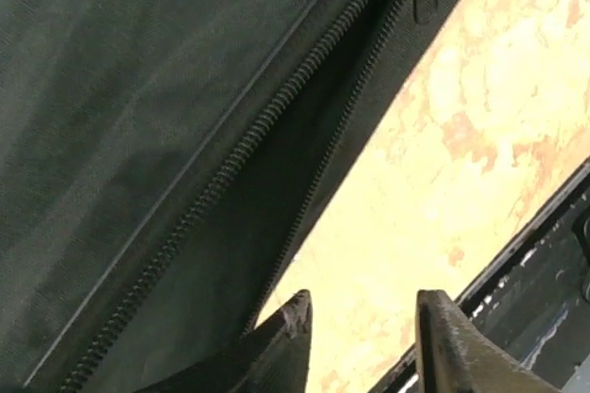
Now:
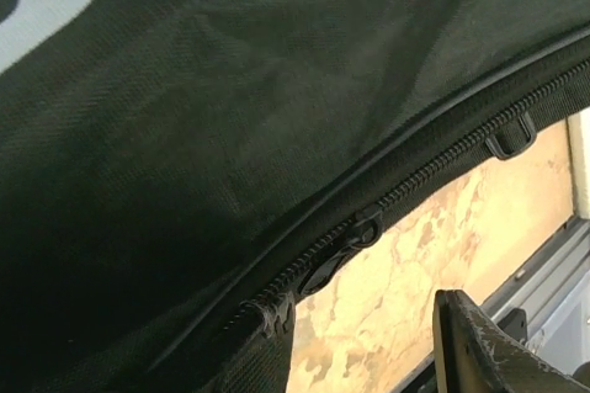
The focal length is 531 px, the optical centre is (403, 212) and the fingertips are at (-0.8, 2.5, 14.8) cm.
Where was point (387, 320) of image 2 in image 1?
[548, 108]
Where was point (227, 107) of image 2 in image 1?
out of view
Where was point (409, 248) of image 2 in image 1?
[556, 29]
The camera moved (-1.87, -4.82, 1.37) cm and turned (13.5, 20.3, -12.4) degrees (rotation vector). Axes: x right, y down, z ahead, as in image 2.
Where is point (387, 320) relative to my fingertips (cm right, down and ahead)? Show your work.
In image 1: (548, 108)
Lens distortion: small
Corrected for the turn = (548, 108) rotated by (-13.5, -20.3, 12.4) degrees = (361, 248)
Disparity in y = 248 − 320 = -72 px
Pixels from centre = 248 − 212 = 36 px
Depth = (focal length × move down − pixels from centre × move ahead) / disparity = (531 × (-4.82) − 36 × 1.37) / (-72) = (-2559.42 − 49.32) / (-72) = -2608.74 / (-72) = 36.2 cm
Right of the camera = (x − centre x) × depth / focal length = (387 − 403) × 36.2 / 531 = -1.1 cm
Down from the camera = (y − centre y) × depth / focal length = (320 − 212) × 36.2 / 531 = 7.4 cm
From the fingertips = (right, down, depth) − fingertips = (-1.1, 7.4, 36.2) − (-0.8, 2.5, 14.8) = (-0.3, 4.9, 21.4) cm
Is that point where the fingertips would close? no
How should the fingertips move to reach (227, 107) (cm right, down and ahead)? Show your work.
In image 1: out of view, so can't triangulate
Estimated depth ≈ 9.7 cm
Right of the camera = (x − centre x) × depth / focal length = (227 − 403) × 9.7 / 531 = -3.2 cm
Down from the camera = (y − centre y) × depth / focal length = (107 − 212) × 9.7 / 531 = -1.9 cm
From the fingertips = (right, down, depth) − fingertips = (-3.2, -1.9, 9.7) − (-0.8, 2.5, 14.8) = (-2.4, -4.4, -5.1) cm
Is that point where the fingertips would close? no
